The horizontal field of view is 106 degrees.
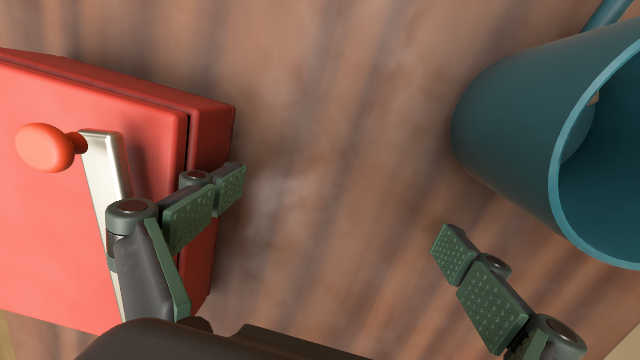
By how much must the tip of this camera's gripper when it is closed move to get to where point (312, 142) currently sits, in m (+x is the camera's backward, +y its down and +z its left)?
(-0.008, -0.048, 0.019)

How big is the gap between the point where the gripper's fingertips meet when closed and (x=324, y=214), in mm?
29

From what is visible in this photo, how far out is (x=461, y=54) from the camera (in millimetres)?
150

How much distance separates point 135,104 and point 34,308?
176 mm

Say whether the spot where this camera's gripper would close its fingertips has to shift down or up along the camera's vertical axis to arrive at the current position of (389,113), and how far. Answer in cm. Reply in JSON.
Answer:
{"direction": "up", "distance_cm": 6.6}

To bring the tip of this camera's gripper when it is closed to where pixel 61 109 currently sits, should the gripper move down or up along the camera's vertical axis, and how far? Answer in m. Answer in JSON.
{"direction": "up", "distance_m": 0.055}

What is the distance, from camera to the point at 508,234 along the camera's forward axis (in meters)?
0.19

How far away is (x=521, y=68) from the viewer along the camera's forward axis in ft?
0.36

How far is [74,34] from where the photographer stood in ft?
0.55

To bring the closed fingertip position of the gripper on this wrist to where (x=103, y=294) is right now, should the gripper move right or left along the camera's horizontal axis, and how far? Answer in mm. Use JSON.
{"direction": "left", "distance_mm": 157}

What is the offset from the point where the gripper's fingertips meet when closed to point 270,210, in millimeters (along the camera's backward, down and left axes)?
(-30, 5, 54)

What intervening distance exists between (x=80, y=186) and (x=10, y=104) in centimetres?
4.9

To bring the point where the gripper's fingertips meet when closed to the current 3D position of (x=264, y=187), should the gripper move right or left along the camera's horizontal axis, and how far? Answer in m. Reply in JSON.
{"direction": "left", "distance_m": 0.058}

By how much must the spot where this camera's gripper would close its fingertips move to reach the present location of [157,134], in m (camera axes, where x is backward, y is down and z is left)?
(0.048, -0.043, 0.095)

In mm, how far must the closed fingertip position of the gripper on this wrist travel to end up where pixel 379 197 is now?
37

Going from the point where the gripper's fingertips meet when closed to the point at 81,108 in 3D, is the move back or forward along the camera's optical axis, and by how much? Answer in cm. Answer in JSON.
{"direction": "back", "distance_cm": 4.9}

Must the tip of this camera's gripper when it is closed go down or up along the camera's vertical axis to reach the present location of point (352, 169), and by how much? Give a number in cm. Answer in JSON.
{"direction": "up", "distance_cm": 2.8}

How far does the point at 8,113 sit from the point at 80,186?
4.7cm

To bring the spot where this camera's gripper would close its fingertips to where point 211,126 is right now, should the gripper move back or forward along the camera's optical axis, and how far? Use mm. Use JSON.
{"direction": "back", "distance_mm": 24}

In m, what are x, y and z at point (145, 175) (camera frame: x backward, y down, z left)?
(-0.128, -0.002, 0.092)
